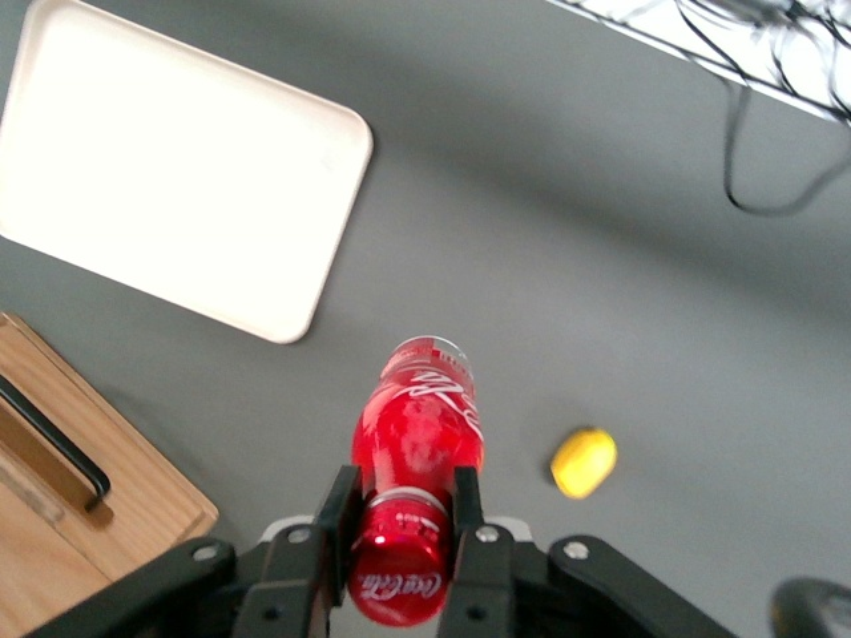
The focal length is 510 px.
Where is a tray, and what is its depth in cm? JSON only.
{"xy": [174, 165], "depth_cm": 56.0}
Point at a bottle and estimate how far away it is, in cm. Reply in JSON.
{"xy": [415, 440], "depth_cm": 16.7}
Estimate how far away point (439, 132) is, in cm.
55.1
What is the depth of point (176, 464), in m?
0.618
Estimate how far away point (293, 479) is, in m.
0.618
